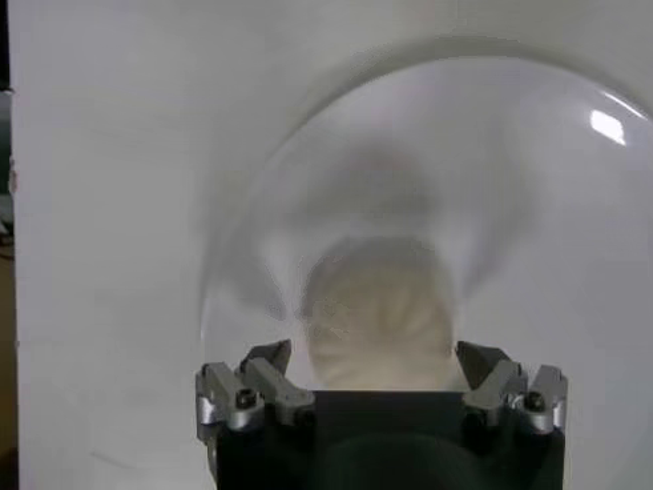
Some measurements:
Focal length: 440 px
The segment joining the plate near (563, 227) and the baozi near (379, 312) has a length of 122 millimetres.
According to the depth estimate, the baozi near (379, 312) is 253 millimetres from the camera.
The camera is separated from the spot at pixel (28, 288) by 253 millimetres.
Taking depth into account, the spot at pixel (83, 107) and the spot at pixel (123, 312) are 117 millimetres apart.
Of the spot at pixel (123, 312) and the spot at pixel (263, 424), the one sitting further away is the spot at pixel (123, 312).
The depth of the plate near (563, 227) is 253 millimetres.
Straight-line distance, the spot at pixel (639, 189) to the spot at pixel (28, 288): 353 millimetres.
